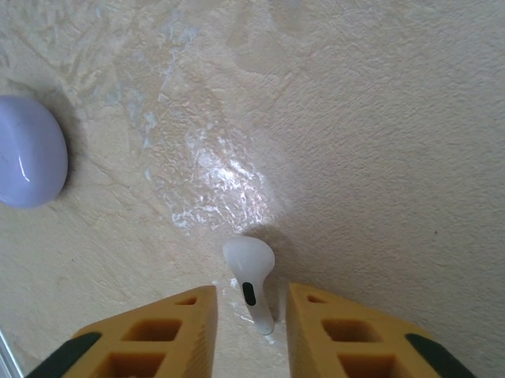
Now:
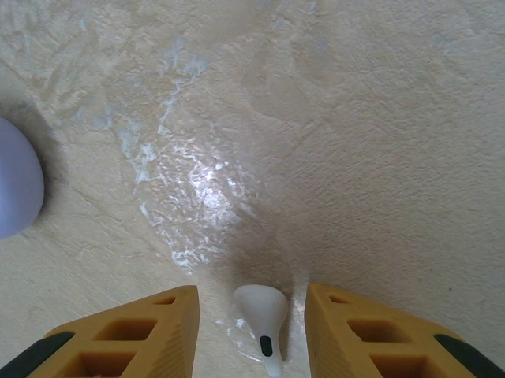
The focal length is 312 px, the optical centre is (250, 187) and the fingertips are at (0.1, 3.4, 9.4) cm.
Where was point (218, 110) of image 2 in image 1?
[208, 73]
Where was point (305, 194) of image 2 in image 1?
[288, 144]
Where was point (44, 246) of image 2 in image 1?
[69, 217]
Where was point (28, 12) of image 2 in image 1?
[58, 9]
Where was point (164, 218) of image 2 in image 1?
[165, 181]
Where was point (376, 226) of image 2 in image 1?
[357, 170]
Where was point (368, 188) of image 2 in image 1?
[346, 132]
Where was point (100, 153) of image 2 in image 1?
[112, 125]
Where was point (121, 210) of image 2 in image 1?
[129, 177]
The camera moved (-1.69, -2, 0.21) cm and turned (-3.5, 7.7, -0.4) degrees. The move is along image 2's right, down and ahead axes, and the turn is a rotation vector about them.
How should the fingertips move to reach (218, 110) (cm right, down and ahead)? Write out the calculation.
Match in image 1: (208, 73)
Lens distortion: small
Without the rotation = (208, 73) rotated by (3.5, -7.7, 0.4) degrees = (164, 47)
Parallax in y = 47 - 110 = -63 px
Pixels from centre = 47 - 187 = -140 px
Depth = (focal length * move down - pixels from centre * move ahead) / parallax = (312 * (-2) - (-140) * 0.21) / (-63) = (-624 - (-29.4)) / (-63) = -594.6 / (-63) = 9.4 cm
Right of the camera = (x - centre x) * depth / focal length = (218 - 250) * 9.4 / 312 = -1.0 cm
Down from the camera = (y - centre y) * depth / focal length = (110 - 187) * 9.4 / 312 = -2.3 cm
Offset = (right, down, depth) - fingertips = (-1.0, -2.3, 9.4) - (0.1, 3.4, 9.4) = (-1.1, -5.7, 0.0) cm
Between the fingers? no
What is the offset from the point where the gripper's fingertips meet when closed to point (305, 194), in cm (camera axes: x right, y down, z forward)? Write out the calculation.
Match in image 1: (288, 144)
Lens distortion: small
Without the rotation = (288, 144) rotated by (3.5, -7.7, 0.4) degrees = (246, 125)
Parallax in y = 125 - 194 = -69 px
Pixels from centre = 125 - 187 = -62 px
Depth = (focal length * move down - pixels from centre * move ahead) / parallax = (312 * (-2) - (-62) * 0.21) / (-69) = (-624 - (-13.02)) / (-69) = -610.98 / (-69) = 8.9 cm
Right of the camera = (x - centre x) * depth / focal length = (305 - 250) * 8.9 / 312 = 1.6 cm
Down from the camera = (y - centre y) * depth / focal length = (194 - 187) * 8.9 / 312 = 0.2 cm
Offset = (right, down, depth) - fingertips = (1.6, 0.2, 8.9) - (0.1, 3.4, 9.4) = (1.5, -3.2, -0.5) cm
Between the fingers? no
